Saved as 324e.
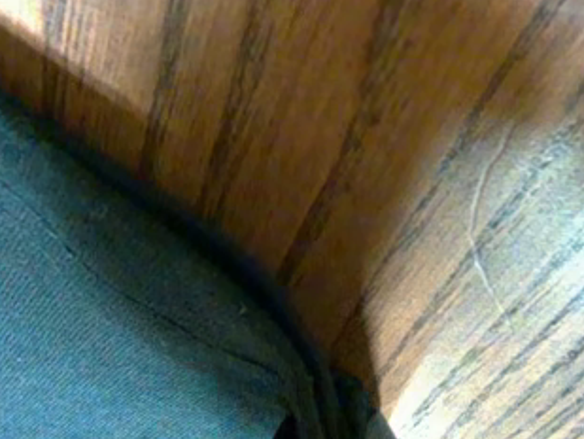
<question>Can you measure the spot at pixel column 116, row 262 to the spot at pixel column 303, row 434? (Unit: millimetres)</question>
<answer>33 millimeters</answer>
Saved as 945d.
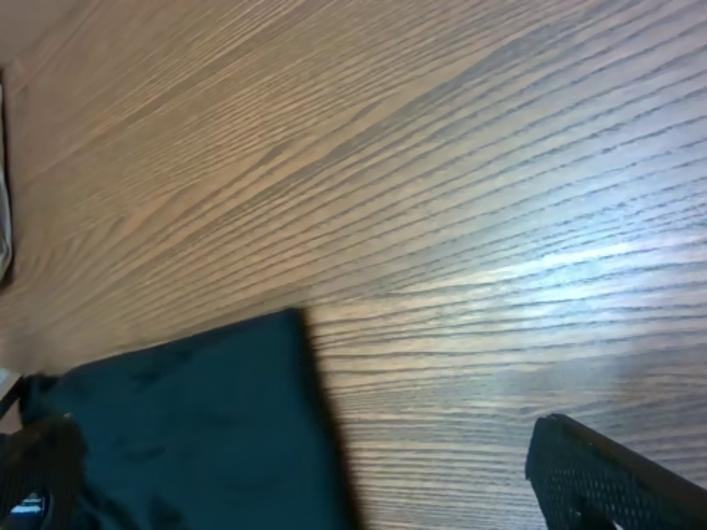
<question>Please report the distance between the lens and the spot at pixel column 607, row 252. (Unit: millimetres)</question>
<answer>240 millimeters</answer>
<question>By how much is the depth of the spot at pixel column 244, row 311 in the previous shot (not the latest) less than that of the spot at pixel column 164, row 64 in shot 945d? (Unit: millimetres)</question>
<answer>324 millimeters</answer>
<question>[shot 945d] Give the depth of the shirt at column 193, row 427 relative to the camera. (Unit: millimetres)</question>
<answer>343 millimeters</answer>
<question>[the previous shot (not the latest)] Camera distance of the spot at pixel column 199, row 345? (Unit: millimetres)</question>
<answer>87 millimeters</answer>
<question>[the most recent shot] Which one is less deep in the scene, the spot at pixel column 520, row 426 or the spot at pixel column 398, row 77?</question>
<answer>The spot at pixel column 520, row 426</answer>
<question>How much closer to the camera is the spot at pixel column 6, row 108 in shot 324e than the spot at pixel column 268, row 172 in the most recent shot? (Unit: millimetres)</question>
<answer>272 millimeters</answer>
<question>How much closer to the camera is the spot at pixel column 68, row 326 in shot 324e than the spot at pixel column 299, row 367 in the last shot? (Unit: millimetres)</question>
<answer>216 millimeters</answer>
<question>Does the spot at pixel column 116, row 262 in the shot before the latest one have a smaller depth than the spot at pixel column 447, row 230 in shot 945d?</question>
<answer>Yes</answer>
